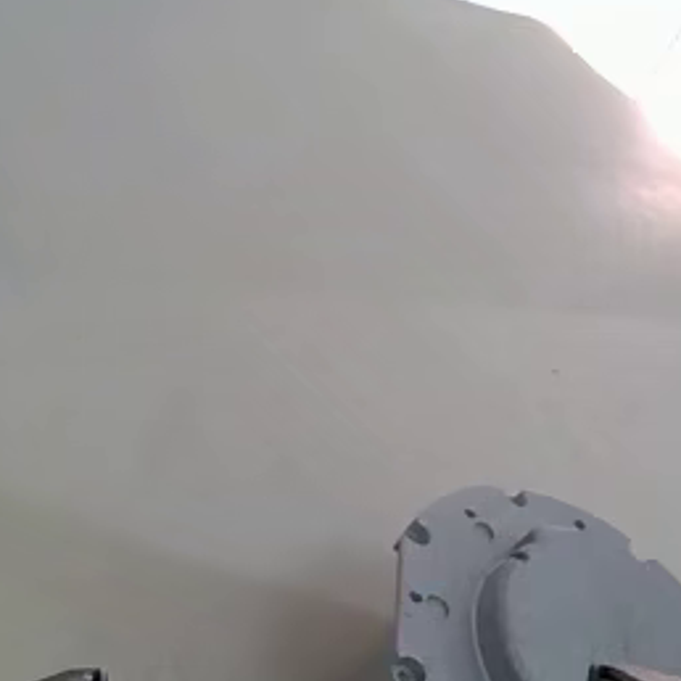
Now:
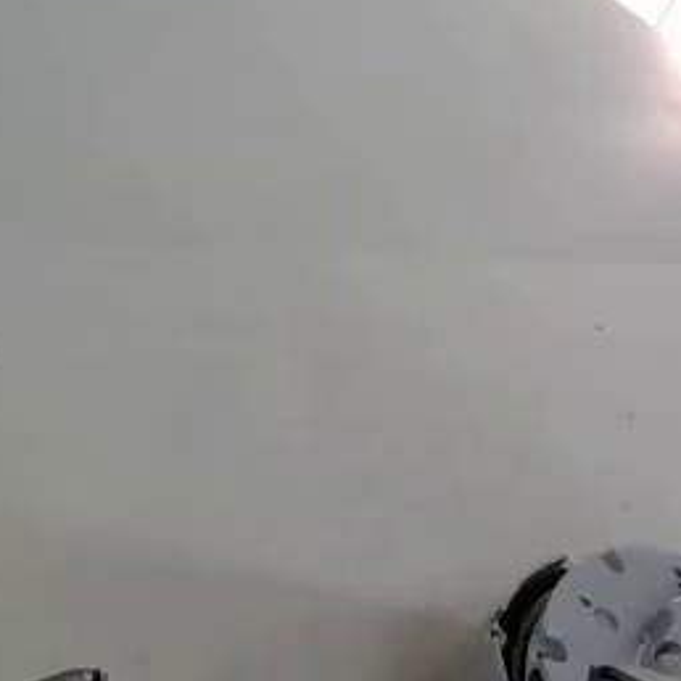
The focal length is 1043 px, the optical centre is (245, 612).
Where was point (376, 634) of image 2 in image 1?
[320, 634]
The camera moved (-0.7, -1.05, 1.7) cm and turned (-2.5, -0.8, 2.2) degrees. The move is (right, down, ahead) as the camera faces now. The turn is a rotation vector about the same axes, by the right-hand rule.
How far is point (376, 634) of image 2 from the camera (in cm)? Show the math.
Same point in image 1: (320, 634)
Lens distortion: small
Without the rotation = (320, 634) rotated by (2.5, 0.8, -2.2) degrees = (335, 585)
Shift in y = 585 - 634 = -49 px
Pixels from centre = 585 - 612 = -27 px
Depth = (focal length × move down - pixels from centre × move ahead) / shift = (1043 × (-1.05) - (-27) × 1.7) / (-49) = (-1095.15 - (-45.9)) / (-49) = -1049.25 / (-49) = 21.4 cm
